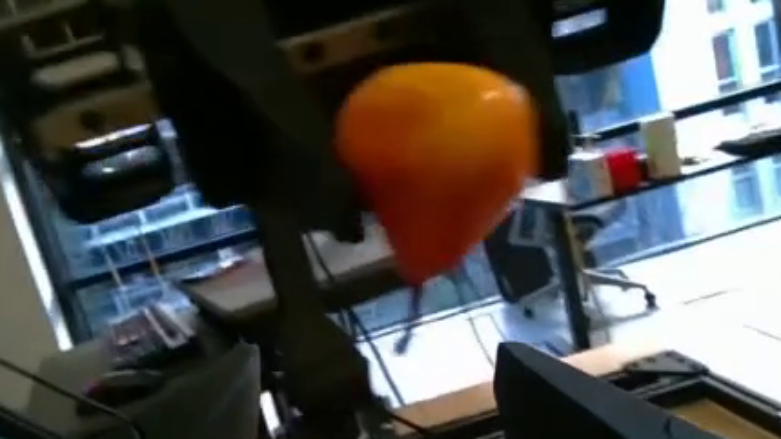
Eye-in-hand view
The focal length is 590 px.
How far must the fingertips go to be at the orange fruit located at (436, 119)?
About 45mm

